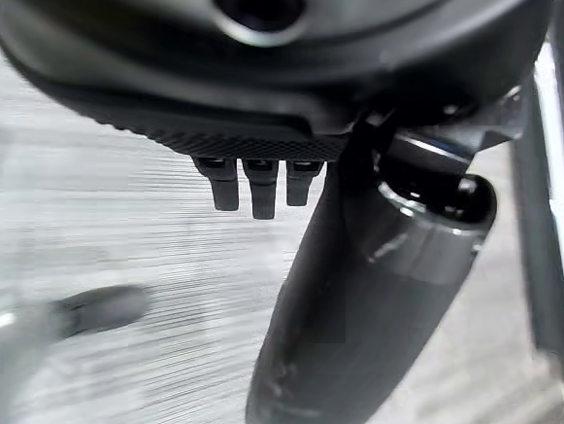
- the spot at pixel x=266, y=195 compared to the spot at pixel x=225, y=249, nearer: the spot at pixel x=266, y=195
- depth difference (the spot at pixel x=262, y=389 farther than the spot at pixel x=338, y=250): 0.9 inches
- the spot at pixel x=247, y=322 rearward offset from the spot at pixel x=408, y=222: 22.9 inches
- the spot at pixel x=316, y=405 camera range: 3.3 inches
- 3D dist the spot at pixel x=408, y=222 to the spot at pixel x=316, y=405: 2.4 inches
